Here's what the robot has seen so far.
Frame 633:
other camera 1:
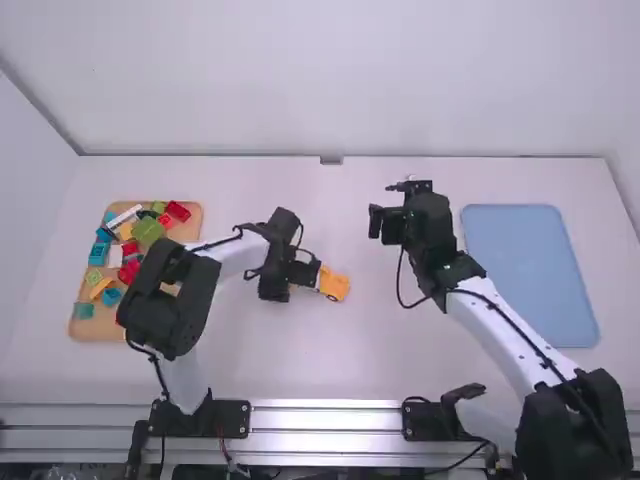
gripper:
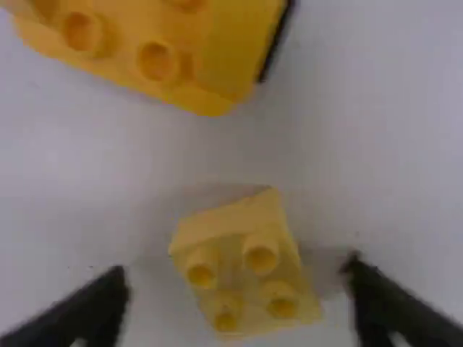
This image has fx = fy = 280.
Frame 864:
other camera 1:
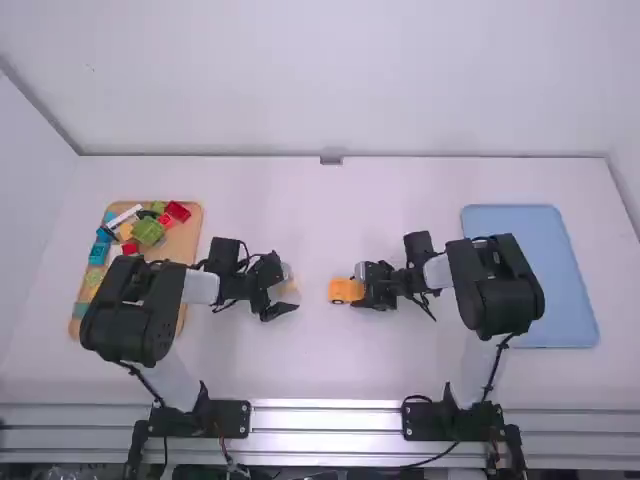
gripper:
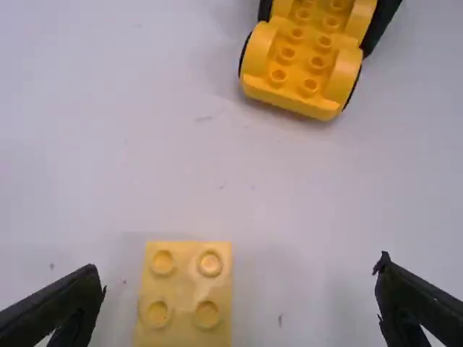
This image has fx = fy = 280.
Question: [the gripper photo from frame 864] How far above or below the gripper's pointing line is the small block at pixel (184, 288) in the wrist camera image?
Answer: 0.2 in down.

